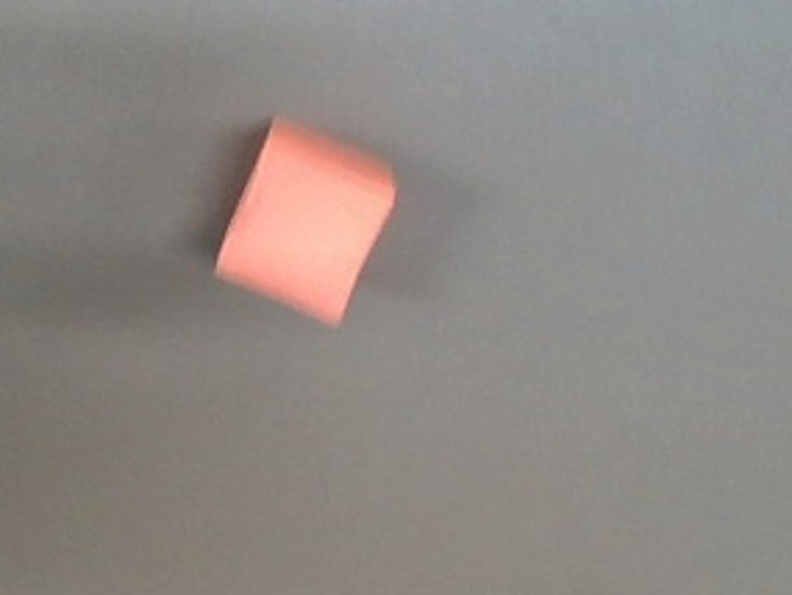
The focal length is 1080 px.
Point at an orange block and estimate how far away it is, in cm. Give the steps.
Pixel: (307, 221)
Edges: (240, 192), (370, 249)
Span in the image = √((370 - 240)² + (249 - 192)²) = 142 px
True span ≈ 6.2 cm
Depth = focal length × true span / span in the image = 1080 × 6.2 / 142 = 47.2 cm
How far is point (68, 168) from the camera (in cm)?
51.8
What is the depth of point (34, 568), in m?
0.592
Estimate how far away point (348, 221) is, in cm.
46.9
